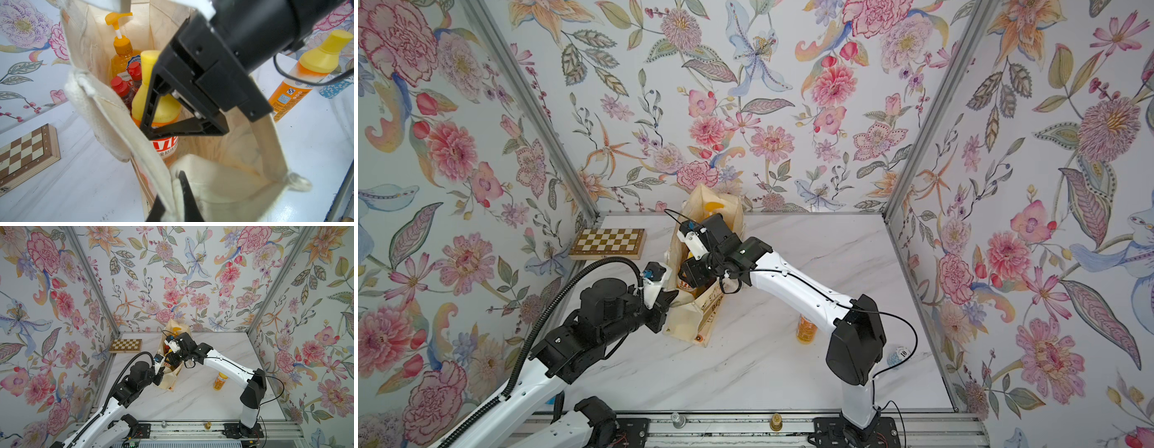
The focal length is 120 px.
Q1. I'd like to know which is nearer the camera: the orange pump bottle near (122, 56) or the surface at (36, 169).
A1. The orange pump bottle near (122, 56) is closest.

Q2. Is the surface at (165, 193) nearer to the point the photo was taken from than the surface at (151, 44)? Write 1 for yes and 0 for no.
A2. 1

Q3. Seen from the camera, which is farther off, the surface at (164, 209) or the surface at (62, 185)?
A3. The surface at (62, 185) is more distant.

Q4. Along the viewing direction, how far away is the surface at (315, 165)? No need to be exact.
A4. Its depth is about 12 inches.

Q5. distance camera the surface at (83, 204)
No need to be exact.
A5. Somewhere near 11 inches.

Q6. Straight-line distance, the surface at (164, 209) to the orange pump bottle near (122, 56)? No need to be exact.
A6. I get 11 inches.

